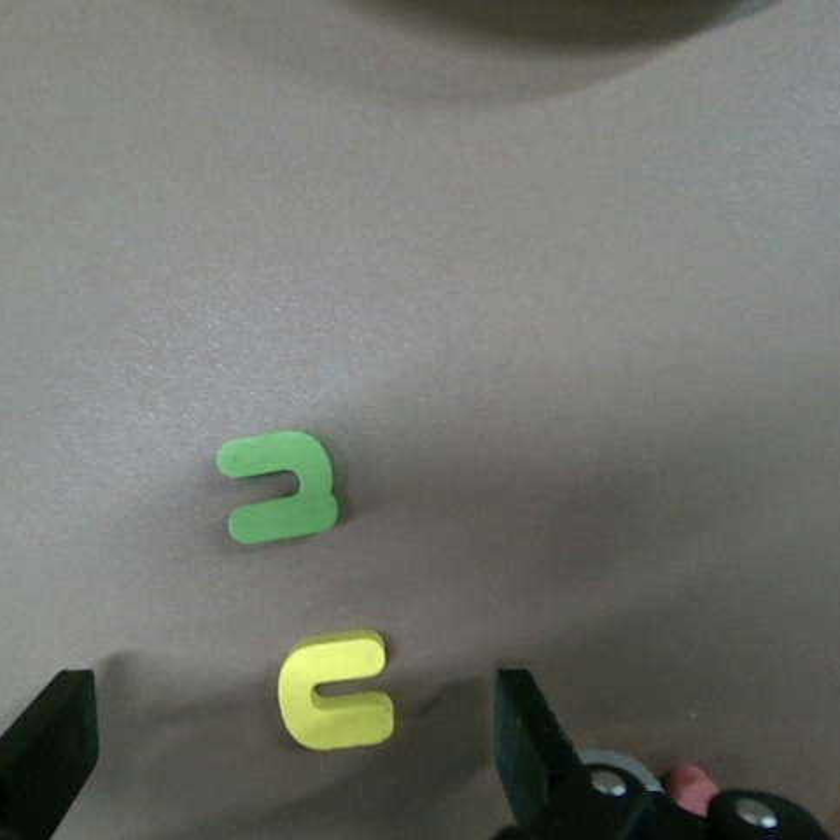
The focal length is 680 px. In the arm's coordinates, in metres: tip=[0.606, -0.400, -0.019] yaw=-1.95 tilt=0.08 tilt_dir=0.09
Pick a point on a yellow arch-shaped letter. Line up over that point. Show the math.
Yellow arch-shaped letter: pixel (321, 721)
Going straight down, the gripper lands at: (297, 684)
Error right in the image ≈ 0.006 m
Error up in the image ≈ -0.003 m
Image right, in the arm's axes = (cos(yaw), sin(yaw)) = (cos(-1.95), sin(-1.95)) = (-0.370, -0.929)
Image up, in the arm's axes = (-sin(yaw), cos(yaw)) = (0.929, -0.370)
Move = error right × image right + error up × image up = 0.006 × (-0.370, -0.929) + (-0.003) × (0.929, -0.370) = (-0.005, -0.004) m
Target = tip + move = (0.606, -0.400) + (-0.005, -0.004) = (0.601, -0.404) m
Distance to move = √((-0.005)² + (-0.004)²) = 0.006 m
Lined up to begin with (within 0.02 m)? 0.006 < 0.02, so yes
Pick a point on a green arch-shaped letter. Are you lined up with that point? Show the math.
Green arch-shaped letter: pixel (301, 515)
Going straight down, the gripper lands at: (297, 684)
Error right in the image ≈ 0.003 m
Error up in the image ≈ 0.043 m
Image right, in the arm's axes = (cos(yaw), sin(yaw)) = (cos(-1.95), sin(-1.95)) = (-0.370, -0.929)
Image up, in the arm's axes = (-sin(yaw), cos(yaw)) = (0.929, -0.370)
Move = error right × image right + error up × image up = 0.003 × (-0.370, -0.929) + 0.043 × (0.929, -0.370) = (0.039, -0.019) m
Target = tip + move = (0.606, -0.400) + (0.039, -0.019) = (0.645, -0.419) m
Distance to move = √(0.039² + (-0.019)²) = 0.043 m
Lined up (within 0.02 m)? 0.043 ≥ 0.02, so no
